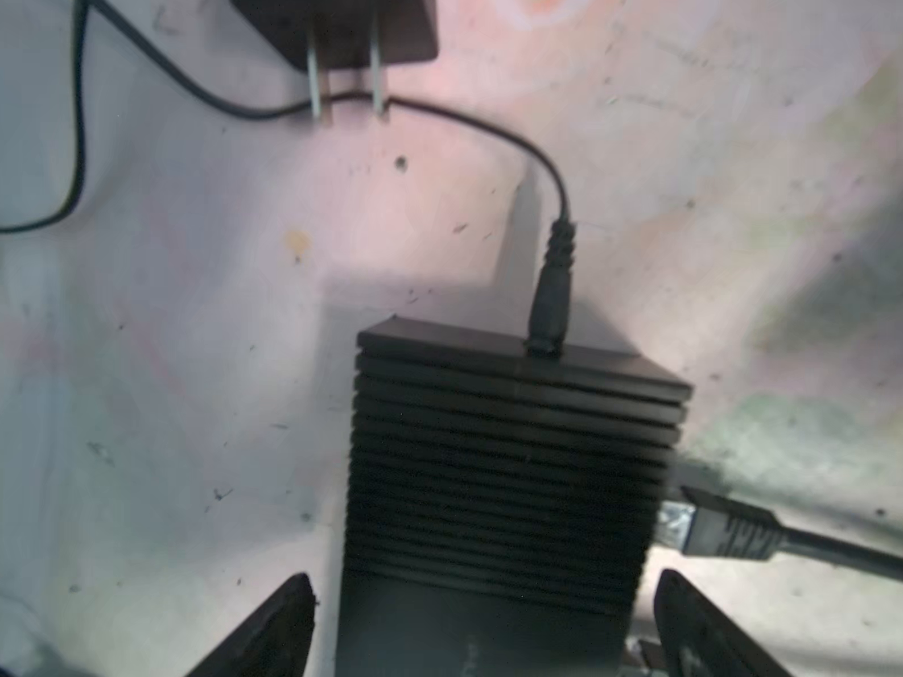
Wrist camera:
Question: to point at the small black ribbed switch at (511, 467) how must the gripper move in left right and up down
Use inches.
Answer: Slide 0.3 inches to the right and 1.4 inches up.

